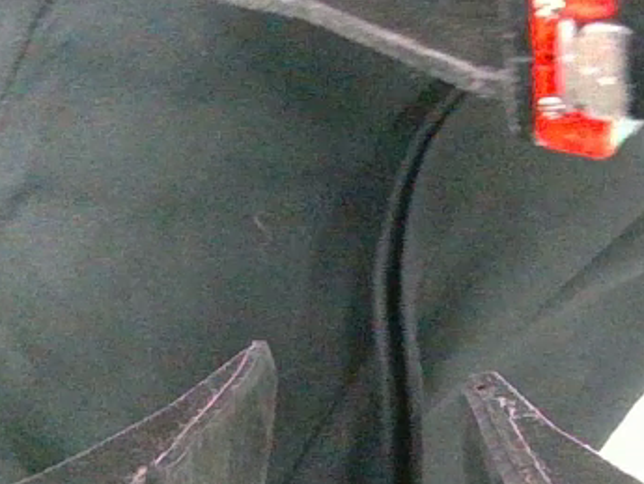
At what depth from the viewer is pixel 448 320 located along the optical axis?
0.594 feet

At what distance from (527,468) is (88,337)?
113 mm

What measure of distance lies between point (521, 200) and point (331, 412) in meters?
0.070

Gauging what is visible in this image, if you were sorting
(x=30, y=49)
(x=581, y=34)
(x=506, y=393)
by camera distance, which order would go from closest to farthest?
(x=581, y=34), (x=506, y=393), (x=30, y=49)

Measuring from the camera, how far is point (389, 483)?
0.574ft

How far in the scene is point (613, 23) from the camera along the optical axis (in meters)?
0.065

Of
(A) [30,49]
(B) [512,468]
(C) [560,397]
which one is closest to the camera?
(B) [512,468]

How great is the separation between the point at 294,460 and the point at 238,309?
3.9 centimetres

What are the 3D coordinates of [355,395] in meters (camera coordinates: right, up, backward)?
(0.008, -0.037, -0.175)

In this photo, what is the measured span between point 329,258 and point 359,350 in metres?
0.023

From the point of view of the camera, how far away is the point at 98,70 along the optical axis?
0.550 feet

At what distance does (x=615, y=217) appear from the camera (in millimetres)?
185

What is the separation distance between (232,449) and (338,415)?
0.055 metres

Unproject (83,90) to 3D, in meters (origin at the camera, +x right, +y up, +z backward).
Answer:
(-0.052, 0.033, -0.167)

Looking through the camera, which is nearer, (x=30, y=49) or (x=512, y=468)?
(x=512, y=468)

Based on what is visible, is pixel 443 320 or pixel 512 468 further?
pixel 443 320

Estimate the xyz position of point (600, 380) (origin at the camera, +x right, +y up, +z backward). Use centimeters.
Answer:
(7.9, -3.9, -19.9)

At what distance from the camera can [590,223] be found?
18.5 cm

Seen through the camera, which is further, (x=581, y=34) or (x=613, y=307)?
(x=613, y=307)

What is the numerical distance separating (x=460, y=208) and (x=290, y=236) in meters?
0.042

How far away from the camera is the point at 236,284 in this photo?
17.6 centimetres

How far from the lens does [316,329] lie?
17.6 centimetres

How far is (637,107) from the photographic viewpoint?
0.067 metres
